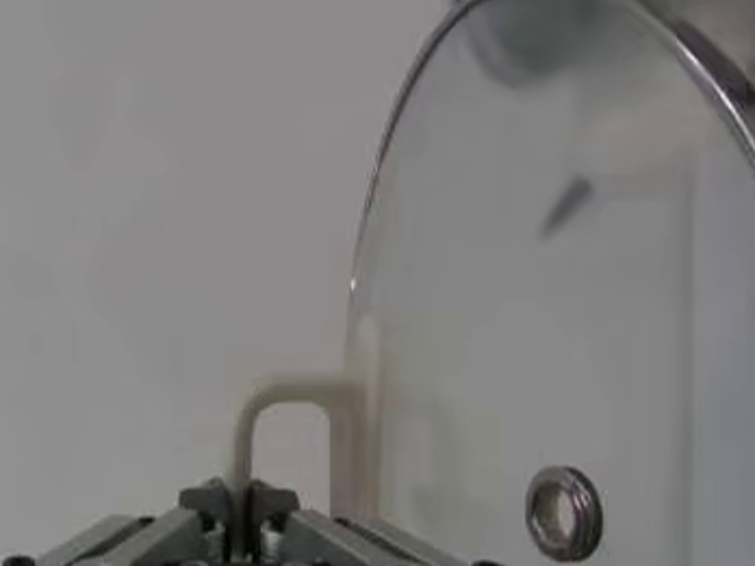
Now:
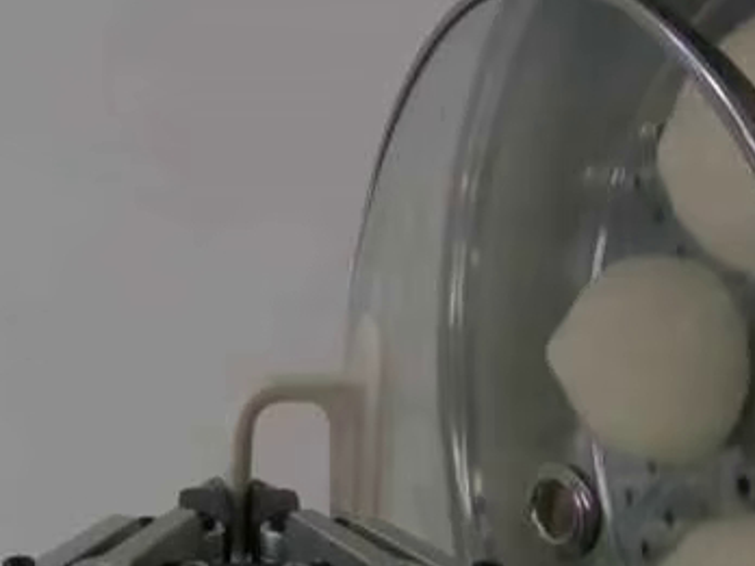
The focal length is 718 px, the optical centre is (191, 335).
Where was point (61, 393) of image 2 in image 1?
[80, 39]
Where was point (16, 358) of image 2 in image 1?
[36, 10]
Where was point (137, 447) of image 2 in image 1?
[154, 85]
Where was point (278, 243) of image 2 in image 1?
out of view
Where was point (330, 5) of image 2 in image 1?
out of view
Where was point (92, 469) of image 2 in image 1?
[112, 109]
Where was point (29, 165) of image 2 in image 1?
out of view
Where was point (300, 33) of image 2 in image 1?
out of view
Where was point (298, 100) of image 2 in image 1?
out of view
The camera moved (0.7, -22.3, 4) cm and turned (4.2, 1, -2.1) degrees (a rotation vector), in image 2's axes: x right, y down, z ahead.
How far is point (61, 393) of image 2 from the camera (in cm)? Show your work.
Match in image 1: (80, 39)
Lens distortion: small
Without the rotation = (80, 39) rotated by (-4.2, -1, 2.1) degrees = (80, 94)
Shift in y = 94 - 393 = -299 px
Pixels from centre = 94 - 335 = -241 px
Depth = (focal length * move down - pixels from centre * move ahead) / shift = (718 * (-22.3) - (-241) * 4) / (-299) = (-16011.4 - (-964)) / (-299) = -15047.4 / (-299) = 50.3 cm
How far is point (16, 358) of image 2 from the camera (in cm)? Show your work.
Match in image 1: (36, 10)
Lens distortion: small
Without the rotation = (36, 10) rotated by (-4.2, -1, 2.1) degrees = (38, 65)
Shift in y = 65 - 358 = -293 px
Pixels from centre = 65 - 335 = -270 px
Depth = (focal length * move down - pixels from centre * move ahead) / shift = (718 * (-22.3) - (-270) * 4) / (-293) = (-16011.4 - (-1080)) / (-293) = -14931.4 / (-293) = 51.0 cm
